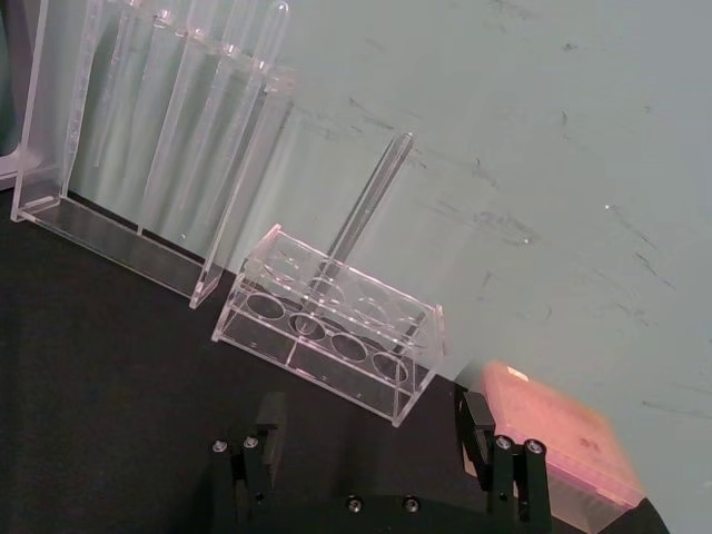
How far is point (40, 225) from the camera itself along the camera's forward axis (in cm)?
33.6

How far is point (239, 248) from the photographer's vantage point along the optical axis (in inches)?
15.63

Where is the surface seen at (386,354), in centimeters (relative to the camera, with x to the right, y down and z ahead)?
(3.0, 7.8, 39.1)

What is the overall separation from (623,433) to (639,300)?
0.144 meters

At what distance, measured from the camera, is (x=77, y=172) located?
38.7cm

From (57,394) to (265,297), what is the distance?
0.173 m

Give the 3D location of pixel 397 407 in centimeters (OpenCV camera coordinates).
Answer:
(3.5, 10.9, 34.1)

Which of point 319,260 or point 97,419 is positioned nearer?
point 97,419

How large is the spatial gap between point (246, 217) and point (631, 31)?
316mm

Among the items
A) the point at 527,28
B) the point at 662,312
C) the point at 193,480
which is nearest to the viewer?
the point at 193,480

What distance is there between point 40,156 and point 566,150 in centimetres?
39.3

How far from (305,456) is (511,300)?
0.217m

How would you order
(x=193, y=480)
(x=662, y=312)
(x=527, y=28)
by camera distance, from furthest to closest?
(x=662, y=312), (x=527, y=28), (x=193, y=480)

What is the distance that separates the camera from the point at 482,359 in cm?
40.5

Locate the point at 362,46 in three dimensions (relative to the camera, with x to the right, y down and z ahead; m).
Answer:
(0.007, -0.161, 0.317)

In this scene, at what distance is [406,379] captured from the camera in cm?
36.9

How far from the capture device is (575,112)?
1.026ft

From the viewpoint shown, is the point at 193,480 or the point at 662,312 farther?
the point at 662,312

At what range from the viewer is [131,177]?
38.4 centimetres

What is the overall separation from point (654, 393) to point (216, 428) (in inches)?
14.95

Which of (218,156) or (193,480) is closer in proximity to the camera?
(193,480)

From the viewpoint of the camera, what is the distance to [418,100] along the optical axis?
0.326 meters

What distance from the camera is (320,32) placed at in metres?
0.318
